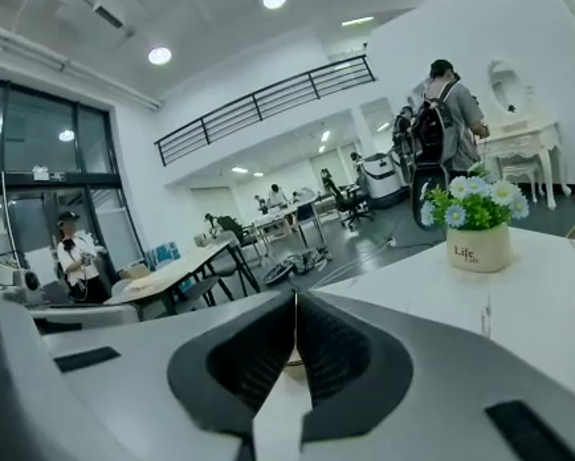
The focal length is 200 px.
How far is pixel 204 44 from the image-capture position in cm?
336.7

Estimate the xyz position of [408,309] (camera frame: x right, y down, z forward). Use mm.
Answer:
(187, 131, 282)

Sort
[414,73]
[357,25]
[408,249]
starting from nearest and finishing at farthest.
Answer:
1. [408,249]
2. [414,73]
3. [357,25]

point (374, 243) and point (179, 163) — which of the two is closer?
point (374, 243)

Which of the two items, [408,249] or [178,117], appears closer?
[408,249]

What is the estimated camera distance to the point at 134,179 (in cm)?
390.7

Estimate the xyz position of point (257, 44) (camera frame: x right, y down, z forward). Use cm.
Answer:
(-83.0, -454.4, 364.9)

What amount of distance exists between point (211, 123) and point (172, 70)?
6.191 ft

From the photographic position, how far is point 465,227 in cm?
26.1

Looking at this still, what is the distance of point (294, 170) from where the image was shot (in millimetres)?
4747

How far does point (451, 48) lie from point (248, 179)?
4.88 metres

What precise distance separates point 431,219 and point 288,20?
5.63 metres

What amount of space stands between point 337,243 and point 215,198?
3.80m

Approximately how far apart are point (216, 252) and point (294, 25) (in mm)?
5354

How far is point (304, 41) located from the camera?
11.688 ft

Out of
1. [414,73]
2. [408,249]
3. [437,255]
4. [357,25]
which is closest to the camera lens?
[437,255]

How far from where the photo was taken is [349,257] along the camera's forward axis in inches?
90.40

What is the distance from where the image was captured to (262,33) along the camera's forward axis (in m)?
3.40

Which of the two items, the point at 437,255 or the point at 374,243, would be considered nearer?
the point at 437,255

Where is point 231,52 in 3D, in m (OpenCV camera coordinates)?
(-1.514, -4.377, 3.736)

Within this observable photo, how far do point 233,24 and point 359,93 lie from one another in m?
3.40

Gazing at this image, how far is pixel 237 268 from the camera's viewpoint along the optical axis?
209.0 centimetres

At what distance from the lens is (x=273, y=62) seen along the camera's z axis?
378.2 centimetres
